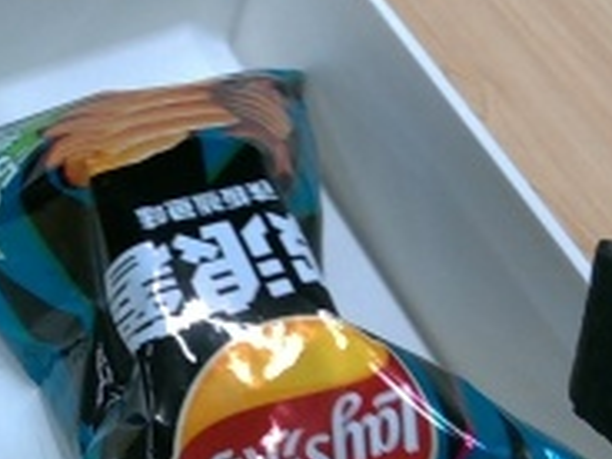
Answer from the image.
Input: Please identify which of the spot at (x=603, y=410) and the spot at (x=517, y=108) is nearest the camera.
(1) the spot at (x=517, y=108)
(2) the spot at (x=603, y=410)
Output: 2
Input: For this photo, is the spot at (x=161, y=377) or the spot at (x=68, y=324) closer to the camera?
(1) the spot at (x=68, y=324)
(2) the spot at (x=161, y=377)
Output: 2
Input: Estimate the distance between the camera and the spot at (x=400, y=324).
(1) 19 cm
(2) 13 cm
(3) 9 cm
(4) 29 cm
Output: 4
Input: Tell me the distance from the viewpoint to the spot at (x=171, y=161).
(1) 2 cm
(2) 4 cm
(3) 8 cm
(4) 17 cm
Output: 4
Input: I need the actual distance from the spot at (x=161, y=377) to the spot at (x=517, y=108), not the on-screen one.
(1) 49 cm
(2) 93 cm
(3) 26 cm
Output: 3
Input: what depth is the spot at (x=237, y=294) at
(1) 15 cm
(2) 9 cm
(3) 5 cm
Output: 1
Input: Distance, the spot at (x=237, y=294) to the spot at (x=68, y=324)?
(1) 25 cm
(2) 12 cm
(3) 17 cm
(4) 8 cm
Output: 4
